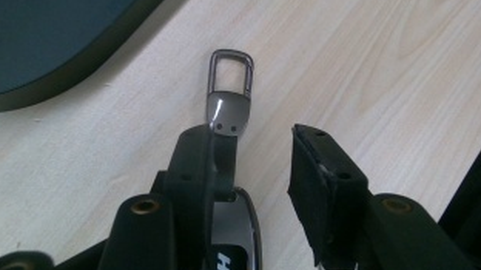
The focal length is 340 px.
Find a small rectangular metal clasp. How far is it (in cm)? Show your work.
Position in the image: (230, 81)
Edge pixels: (209, 90), (250, 94)
Apparent size = sqrt((250 - 209)^2 + (94 - 90)^2) = 41 px
Real size: about 2.0 cm
Distance = focal length * real size / apparent size = 340 * 2.0 / 41 = 16.6 cm
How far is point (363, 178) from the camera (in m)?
0.075
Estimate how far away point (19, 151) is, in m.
0.145
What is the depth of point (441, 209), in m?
0.181
